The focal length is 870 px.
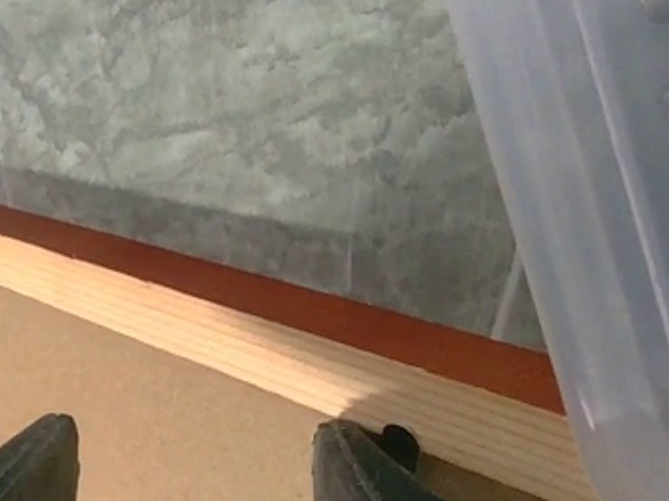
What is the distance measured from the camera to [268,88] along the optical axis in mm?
168

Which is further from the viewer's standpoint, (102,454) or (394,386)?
(102,454)

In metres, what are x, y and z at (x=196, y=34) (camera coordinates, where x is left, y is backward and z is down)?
(0.028, -0.177, -0.043)

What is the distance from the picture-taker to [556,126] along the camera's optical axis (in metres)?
0.09

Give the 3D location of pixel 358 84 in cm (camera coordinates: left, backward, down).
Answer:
(-0.4, -15.5, -2.8)

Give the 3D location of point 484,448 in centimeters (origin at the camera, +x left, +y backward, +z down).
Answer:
(-2.2, -13.0, 2.9)

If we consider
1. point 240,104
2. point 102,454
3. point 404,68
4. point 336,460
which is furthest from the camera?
point 102,454

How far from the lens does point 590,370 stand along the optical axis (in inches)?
3.51

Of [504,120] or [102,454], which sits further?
[102,454]

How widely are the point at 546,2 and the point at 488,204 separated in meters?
0.06

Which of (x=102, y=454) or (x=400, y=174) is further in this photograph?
(x=102, y=454)

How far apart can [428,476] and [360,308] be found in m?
0.03

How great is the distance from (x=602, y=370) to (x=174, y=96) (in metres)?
0.12

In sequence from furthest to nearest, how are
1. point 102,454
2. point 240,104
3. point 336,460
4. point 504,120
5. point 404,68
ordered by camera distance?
point 102,454
point 240,104
point 404,68
point 336,460
point 504,120

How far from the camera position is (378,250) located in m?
0.16

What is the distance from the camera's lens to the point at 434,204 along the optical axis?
15.0 centimetres

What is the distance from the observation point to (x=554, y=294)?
90 millimetres

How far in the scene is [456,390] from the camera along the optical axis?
13.1 cm

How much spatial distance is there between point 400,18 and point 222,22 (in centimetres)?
4.2

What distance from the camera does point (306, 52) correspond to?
0.527ft

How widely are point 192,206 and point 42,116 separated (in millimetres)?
59

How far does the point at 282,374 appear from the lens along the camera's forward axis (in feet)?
0.51

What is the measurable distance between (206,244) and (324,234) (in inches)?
1.35
